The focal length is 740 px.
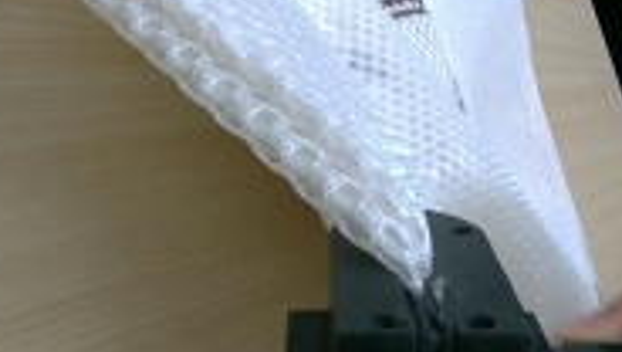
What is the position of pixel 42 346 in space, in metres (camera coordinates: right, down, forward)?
(-0.063, 0.040, 0.174)

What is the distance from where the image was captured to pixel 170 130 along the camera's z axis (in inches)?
8.79

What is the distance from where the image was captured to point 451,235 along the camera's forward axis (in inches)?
4.46

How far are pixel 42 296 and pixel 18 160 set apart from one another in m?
0.034

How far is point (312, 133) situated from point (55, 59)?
0.391ft

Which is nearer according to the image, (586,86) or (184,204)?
(184,204)

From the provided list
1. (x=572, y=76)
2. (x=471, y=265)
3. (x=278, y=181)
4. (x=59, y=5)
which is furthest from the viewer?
(x=572, y=76)

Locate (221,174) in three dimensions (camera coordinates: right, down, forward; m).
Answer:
(-0.028, 0.000, 0.235)

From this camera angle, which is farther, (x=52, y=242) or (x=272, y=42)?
(x=52, y=242)

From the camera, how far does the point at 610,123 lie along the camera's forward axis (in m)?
0.583

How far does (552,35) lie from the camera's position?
1.722ft

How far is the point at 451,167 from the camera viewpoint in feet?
0.614

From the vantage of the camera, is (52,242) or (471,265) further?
(52,242)

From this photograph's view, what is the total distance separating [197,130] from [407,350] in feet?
0.533

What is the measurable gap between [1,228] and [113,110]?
5.0 centimetres

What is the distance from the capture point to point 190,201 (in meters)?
0.222

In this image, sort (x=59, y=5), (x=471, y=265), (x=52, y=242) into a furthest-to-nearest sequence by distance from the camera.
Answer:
(x=59, y=5)
(x=52, y=242)
(x=471, y=265)

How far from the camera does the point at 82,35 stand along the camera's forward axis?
0.684 feet

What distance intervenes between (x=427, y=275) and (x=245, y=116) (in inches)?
1.29

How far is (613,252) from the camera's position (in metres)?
0.510

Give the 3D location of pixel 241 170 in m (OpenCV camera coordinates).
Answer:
(-0.022, -0.001, 0.243)

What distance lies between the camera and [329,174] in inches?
4.00
